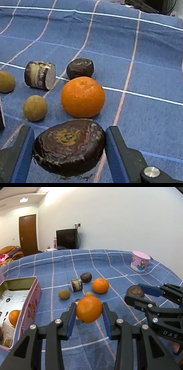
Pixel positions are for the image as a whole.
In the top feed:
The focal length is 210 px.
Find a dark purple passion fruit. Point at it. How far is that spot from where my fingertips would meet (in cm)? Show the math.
Where the fingertips would meet: at (69, 135), depth ≈ 12.9 cm
Dark purple passion fruit: at (69, 147), depth ≈ 10.6 cm
Forward = object depth - fingertip depth = 10.6 - 12.9 = -2.3 cm
Right of the fingertips ≈ 0.0 cm
Down from the fingertips ≈ 0.0 cm
Total distance = √(forward² + right² + down²) = √((-2.3)² + 0.0² + 0.0²) = 2.3 cm
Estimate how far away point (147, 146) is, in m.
0.185
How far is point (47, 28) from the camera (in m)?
0.409
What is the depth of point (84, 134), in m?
0.112
